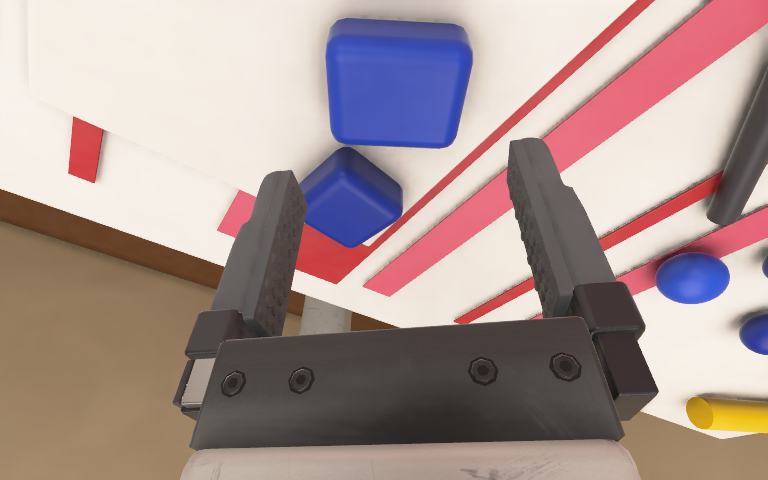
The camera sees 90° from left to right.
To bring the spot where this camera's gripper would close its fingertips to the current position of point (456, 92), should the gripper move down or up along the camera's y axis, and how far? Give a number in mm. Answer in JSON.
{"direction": "up", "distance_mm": 39}

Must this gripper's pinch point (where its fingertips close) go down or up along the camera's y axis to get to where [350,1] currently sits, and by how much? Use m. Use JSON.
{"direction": "up", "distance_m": 0.074}

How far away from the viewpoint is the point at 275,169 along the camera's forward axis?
22.2cm

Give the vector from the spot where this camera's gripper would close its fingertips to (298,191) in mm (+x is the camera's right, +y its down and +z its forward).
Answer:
(-34, 5, 2)

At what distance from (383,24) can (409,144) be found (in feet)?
0.164

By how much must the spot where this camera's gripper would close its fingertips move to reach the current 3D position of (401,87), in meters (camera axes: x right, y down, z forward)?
(0.002, -0.040, 0.028)

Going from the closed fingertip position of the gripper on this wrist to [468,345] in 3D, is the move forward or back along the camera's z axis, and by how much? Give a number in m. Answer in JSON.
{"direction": "back", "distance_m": 0.061}

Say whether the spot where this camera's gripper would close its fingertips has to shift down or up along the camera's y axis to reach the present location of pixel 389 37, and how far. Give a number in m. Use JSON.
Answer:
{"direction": "up", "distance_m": 0.056}

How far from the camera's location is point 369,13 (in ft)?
0.517

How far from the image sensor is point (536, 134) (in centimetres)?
20.8

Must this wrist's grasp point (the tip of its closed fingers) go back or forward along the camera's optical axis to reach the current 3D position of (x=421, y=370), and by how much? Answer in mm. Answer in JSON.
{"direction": "back", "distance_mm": 63}

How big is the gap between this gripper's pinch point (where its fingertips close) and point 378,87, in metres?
0.050

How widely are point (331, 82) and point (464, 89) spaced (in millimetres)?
55

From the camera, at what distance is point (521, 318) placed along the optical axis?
36.4cm

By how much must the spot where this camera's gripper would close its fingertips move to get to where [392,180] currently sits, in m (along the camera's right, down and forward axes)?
(0.000, -0.013, 0.095)

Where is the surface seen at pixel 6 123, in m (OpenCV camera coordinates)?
(-0.203, -0.063, 0.208)

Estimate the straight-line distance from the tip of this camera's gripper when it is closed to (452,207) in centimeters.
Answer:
12.9

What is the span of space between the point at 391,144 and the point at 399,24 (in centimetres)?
4.9

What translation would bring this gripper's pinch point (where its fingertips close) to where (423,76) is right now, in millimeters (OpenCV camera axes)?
(10, -43, 25)

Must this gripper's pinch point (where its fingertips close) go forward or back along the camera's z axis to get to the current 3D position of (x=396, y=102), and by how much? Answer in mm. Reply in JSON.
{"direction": "forward", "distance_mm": 33}
